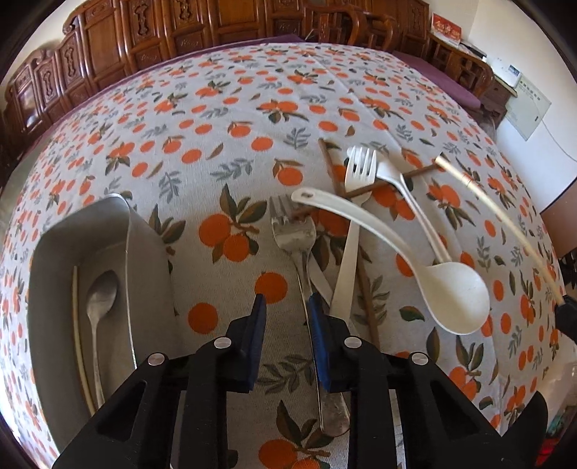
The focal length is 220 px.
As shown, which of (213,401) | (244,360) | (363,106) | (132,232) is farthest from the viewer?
(363,106)

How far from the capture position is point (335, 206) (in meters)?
0.141

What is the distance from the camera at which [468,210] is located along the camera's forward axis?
0.174m

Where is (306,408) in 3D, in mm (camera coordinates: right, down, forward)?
(11, 99, 108)

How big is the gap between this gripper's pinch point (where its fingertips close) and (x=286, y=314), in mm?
8

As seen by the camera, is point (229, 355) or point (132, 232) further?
point (132, 232)

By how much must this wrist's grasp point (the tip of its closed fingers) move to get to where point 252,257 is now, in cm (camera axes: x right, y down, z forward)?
(-2.4, -2.6, 1.7)

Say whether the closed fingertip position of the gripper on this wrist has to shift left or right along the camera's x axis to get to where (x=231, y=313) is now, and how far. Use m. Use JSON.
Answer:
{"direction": "left", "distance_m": 0.035}

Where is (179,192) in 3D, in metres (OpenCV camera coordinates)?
(-0.093, -0.045, 0.170)

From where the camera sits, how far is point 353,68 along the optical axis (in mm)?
308

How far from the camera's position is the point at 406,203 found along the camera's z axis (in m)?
0.171

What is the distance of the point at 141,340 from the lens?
7.8 cm

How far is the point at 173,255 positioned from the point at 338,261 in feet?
0.389

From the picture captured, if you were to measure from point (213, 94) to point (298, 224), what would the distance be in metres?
0.248

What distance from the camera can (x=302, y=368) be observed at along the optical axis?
0.119 m

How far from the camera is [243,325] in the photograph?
9.0cm

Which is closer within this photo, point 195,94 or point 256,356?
point 256,356

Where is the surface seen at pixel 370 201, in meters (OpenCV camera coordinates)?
(0.067, -0.036, 0.170)

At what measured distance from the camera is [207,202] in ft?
0.545

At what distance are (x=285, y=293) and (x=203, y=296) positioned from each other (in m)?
0.054

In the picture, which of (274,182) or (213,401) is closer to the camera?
(213,401)

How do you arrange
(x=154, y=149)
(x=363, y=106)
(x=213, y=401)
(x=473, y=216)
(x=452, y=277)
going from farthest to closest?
(x=363, y=106), (x=154, y=149), (x=473, y=216), (x=452, y=277), (x=213, y=401)

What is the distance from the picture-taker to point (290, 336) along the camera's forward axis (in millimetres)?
127

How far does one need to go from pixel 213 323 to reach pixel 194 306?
1.7 cm

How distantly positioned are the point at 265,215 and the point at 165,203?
3.51 inches

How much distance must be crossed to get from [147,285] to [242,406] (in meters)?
0.090

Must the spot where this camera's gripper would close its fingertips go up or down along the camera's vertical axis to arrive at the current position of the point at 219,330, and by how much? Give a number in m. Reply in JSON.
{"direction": "down", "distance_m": 0.019}
